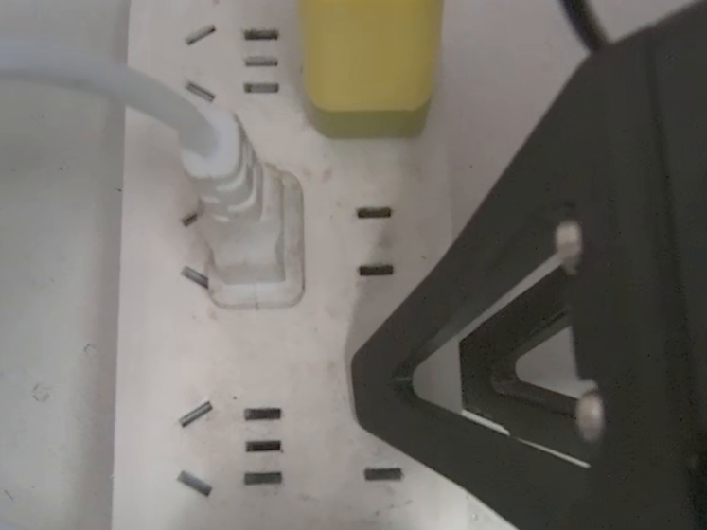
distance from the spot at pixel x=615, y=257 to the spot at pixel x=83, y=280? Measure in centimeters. 13.3 cm.
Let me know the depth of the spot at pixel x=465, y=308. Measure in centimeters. 10.9 cm.
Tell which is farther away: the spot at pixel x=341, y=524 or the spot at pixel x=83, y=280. The spot at pixel x=83, y=280.
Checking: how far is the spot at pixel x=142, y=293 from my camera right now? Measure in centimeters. 14.5 cm.
